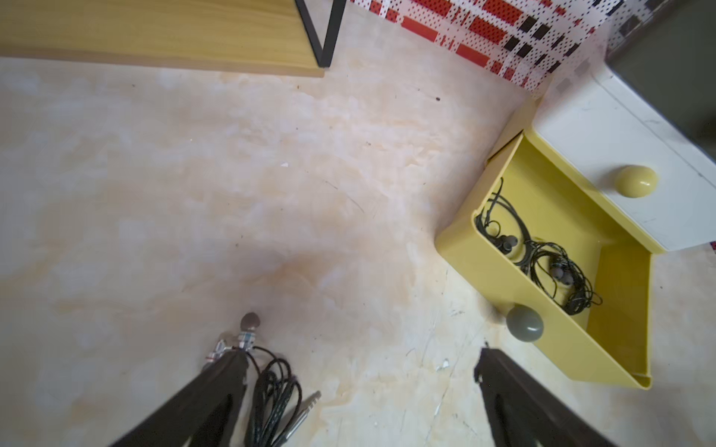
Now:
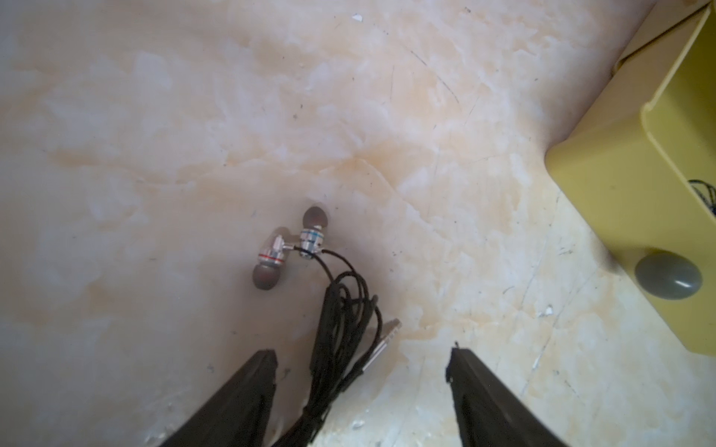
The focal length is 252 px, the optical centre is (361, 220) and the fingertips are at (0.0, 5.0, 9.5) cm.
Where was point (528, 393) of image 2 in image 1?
[431, 438]
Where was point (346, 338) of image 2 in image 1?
[274, 410]
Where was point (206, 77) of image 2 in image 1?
[171, 229]
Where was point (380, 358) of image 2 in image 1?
[302, 427]
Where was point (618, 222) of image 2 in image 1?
[489, 286]
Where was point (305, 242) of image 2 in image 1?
[242, 342]
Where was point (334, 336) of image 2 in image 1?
[263, 412]
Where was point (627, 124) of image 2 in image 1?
[467, 225]
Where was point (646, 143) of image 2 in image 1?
[479, 237]
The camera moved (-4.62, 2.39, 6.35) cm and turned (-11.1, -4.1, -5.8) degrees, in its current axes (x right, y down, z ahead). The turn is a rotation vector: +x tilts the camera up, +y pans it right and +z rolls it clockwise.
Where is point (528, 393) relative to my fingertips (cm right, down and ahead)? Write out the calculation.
In image 1: (431, 438)
Lens distortion: small
With the camera's turn undone = (431, 438) rotated by (11.1, 4.1, 5.8) degrees = (422, 373)
Shift in x = 422 − 528 = -106 px
Pixels from centre = 422 − 361 = 61 px
Depth = (focal length × move right − pixels from centre × move ahead) / shift = (252 × (-4.62) − 61 × 6.35) / (-106) = (-1164.24 − 387.35) / (-106) = -1551.59 / (-106) = 14.6 cm
Right of the camera ≈ 9.7 cm
Down from the camera ≈ 9.4 cm
From the fingertips = (right, down, depth) − fingertips = (9.7, 9.4, 14.6) − (0.0, 5.0, 9.5) = (9.7, 4.4, 5.1) cm
Between the fingers? no
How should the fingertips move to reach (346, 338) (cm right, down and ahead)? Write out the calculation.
In image 1: (274, 410)
Lens distortion: small
With the camera's turn undone = (274, 410) rotated by (11.1, 4.1, 5.8) degrees = (288, 332)
Shift in x = 288 − 346 = -58 px
Pixels from centre = 288 − 361 = -73 px
Depth = (focal length × move right − pixels from centre × move ahead) / shift = (252 × (-4.62) − (-73) × 6.35) / (-58) = (-1164.24 − (-463.55)) / (-58) = -700.69 / (-58) = 12.1 cm
Right of the camera ≈ -0.7 cm
Down from the camera ≈ 5.3 cm
From the fingertips = (right, down, depth) − fingertips = (-0.7, 5.3, 12.1) − (0.0, 5.0, 9.5) = (-0.7, 0.3, 2.6) cm
Between the fingers? no
